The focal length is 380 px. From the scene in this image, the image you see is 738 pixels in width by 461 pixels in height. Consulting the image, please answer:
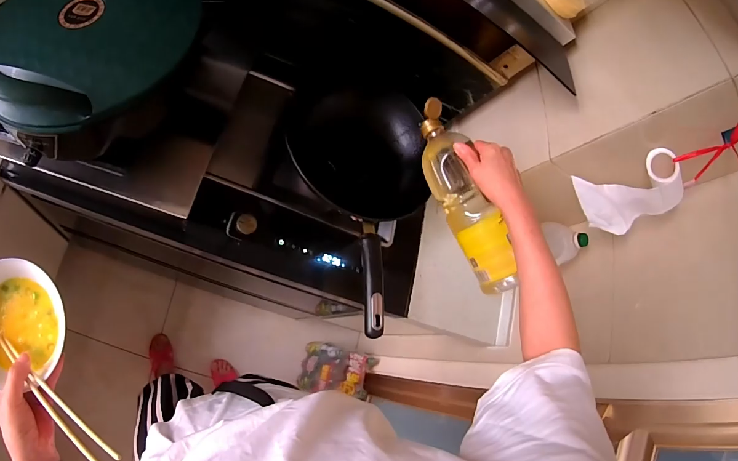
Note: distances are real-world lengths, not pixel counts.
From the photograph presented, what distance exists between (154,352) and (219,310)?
29.6 cm

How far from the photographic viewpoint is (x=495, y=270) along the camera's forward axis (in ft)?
1.765

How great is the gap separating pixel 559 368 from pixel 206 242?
36.57 inches

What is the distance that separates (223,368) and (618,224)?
4.339 feet

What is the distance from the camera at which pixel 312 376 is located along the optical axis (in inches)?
51.44

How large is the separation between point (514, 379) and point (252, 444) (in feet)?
0.978

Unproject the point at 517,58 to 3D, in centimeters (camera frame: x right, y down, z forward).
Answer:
(32.2, -36.4, 70.2)

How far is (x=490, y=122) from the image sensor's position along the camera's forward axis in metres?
0.834

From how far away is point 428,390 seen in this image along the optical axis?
1.411m

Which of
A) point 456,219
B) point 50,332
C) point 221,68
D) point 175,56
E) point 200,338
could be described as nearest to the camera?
point 50,332

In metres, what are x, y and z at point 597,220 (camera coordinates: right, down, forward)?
(0.439, -0.029, 0.631)

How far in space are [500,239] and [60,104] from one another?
1.984 ft

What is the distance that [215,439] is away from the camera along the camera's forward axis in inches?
13.36

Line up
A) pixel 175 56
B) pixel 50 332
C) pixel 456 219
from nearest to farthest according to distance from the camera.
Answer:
pixel 50 332 < pixel 175 56 < pixel 456 219

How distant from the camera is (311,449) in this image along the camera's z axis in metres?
0.297

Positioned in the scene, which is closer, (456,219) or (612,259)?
(456,219)

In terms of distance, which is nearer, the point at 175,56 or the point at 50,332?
the point at 50,332

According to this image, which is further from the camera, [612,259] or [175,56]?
[612,259]

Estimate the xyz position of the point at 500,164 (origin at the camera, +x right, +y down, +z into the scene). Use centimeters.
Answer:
(18.1, -9.2, 49.4)

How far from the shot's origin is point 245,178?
2.340ft

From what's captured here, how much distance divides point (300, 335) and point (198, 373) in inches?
16.84

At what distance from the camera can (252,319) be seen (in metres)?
1.344

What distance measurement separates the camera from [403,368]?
1.156m
